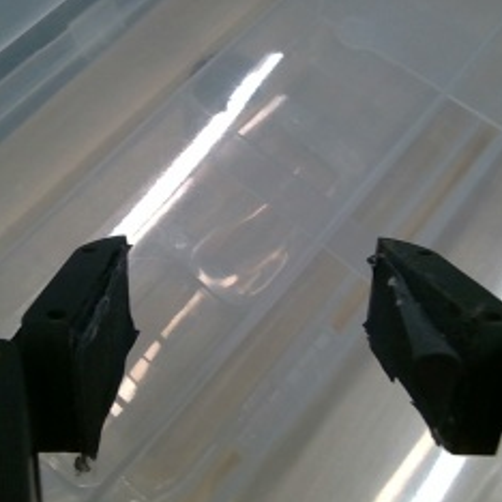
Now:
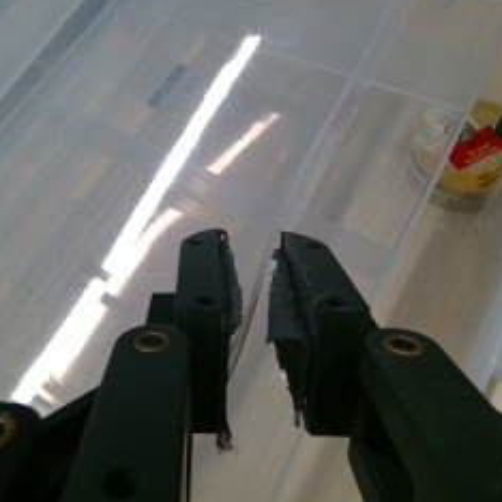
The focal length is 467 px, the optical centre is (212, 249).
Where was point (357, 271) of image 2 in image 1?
hidden
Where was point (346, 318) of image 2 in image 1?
on the gripper
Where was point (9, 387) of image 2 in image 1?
hidden
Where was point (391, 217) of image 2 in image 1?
hidden
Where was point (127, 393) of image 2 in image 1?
on the gripper
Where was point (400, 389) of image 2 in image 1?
on the gripper
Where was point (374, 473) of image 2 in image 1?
on the gripper
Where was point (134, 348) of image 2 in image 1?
on the gripper
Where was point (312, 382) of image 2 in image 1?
on the gripper
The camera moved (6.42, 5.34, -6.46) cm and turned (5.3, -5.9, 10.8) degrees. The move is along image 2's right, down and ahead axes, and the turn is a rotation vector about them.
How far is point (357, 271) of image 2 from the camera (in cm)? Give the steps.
Match in image 1: hidden, so can't triangulate
Depth by eye ≈ 27.8 cm
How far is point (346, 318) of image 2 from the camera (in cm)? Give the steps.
Match in image 1: it moves with the camera, so can't triangulate
Depth by eye ≈ 7.8 cm
